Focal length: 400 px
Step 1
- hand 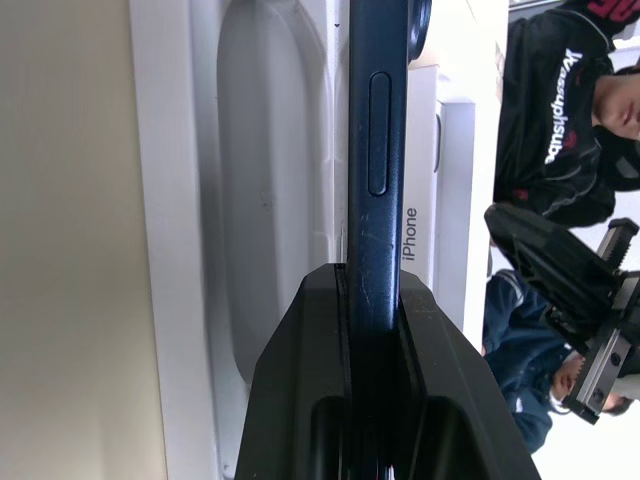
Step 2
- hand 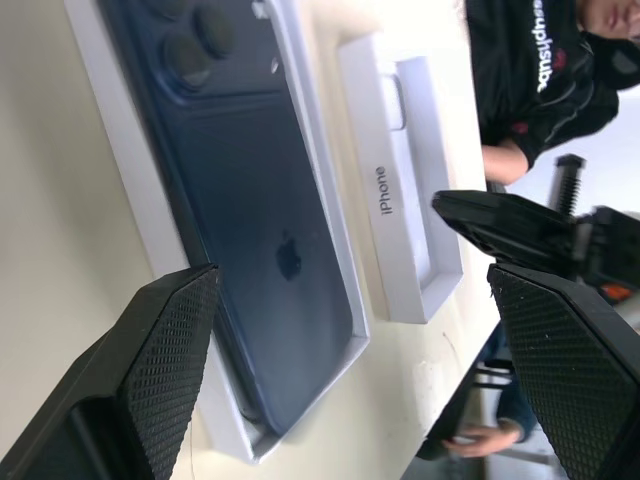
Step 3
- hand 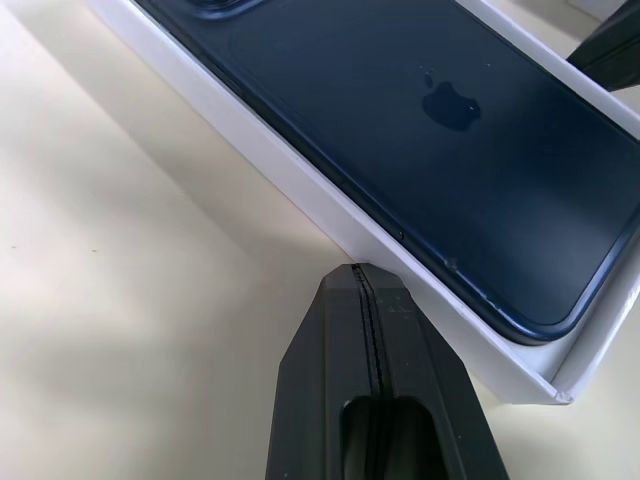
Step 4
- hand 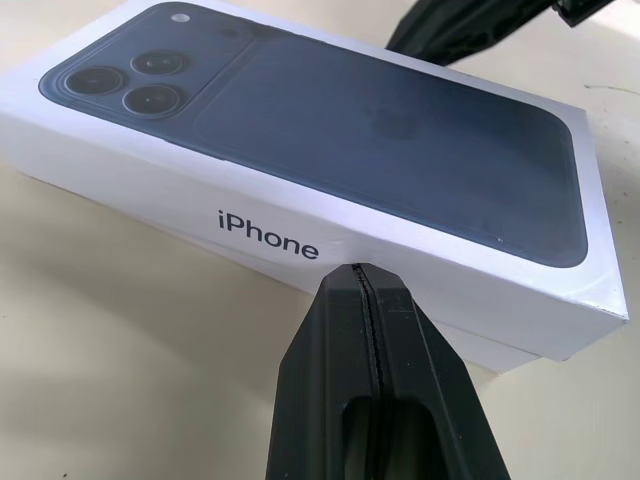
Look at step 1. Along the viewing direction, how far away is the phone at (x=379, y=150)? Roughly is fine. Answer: 7 centimeters.
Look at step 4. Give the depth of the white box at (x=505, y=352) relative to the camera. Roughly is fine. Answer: 11 centimeters.
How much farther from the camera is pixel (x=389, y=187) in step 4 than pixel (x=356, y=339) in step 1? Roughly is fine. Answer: 3 centimeters.
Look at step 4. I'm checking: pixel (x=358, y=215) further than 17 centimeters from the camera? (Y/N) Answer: N.
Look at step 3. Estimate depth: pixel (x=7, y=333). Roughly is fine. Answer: 9 centimeters.
